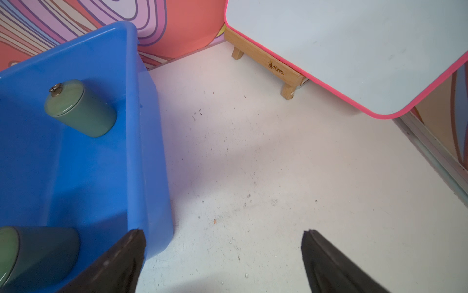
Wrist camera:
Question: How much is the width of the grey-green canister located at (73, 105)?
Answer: 7.9 centimetres

